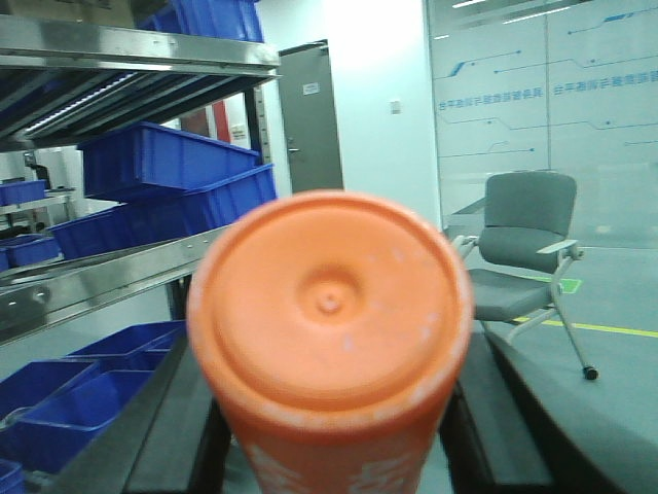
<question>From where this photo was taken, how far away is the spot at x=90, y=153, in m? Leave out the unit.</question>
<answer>1.460</answer>
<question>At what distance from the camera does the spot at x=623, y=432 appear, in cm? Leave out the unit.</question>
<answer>7.4</answer>
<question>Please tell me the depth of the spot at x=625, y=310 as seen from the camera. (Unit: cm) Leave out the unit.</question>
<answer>284.1</answer>
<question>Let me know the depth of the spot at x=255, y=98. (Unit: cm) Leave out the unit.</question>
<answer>173.2</answer>
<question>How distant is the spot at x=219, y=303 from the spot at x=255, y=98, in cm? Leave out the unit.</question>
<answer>173.1</answer>
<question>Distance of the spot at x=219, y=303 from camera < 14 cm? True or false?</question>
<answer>True.</answer>
